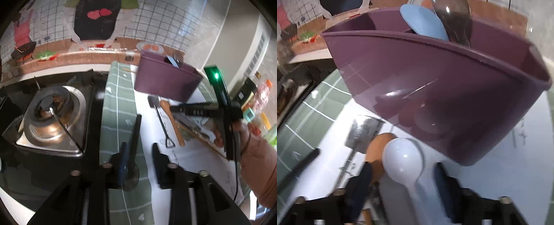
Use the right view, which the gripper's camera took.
Would you say the wooden spoon located at (x=378, y=147) sits under 5.6cm away from the camera?
Options: Yes | No
=> No
How far into the scene is the blue spoon located at (x=421, y=22), counting from the camera?
Options: 18cm | 9cm
=> 9cm
What's the distance to point (x=441, y=174) from the camera position?
Options: 16cm | 9cm | 29cm | 50cm
=> 9cm
